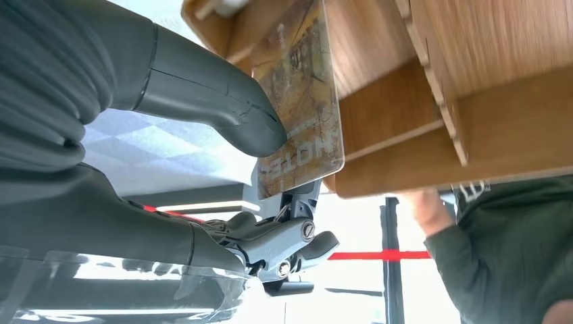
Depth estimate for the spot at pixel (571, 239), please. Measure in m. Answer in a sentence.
The spot at pixel (571, 239) lies at roughly 0.59 m from the camera.
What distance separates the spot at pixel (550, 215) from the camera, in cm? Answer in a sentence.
Relative to the camera, the spot at pixel (550, 215) sits at a depth of 62 cm.
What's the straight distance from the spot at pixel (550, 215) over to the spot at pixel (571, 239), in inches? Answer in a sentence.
The direct distance between the spot at pixel (550, 215) and the spot at pixel (571, 239) works out to 2 in.
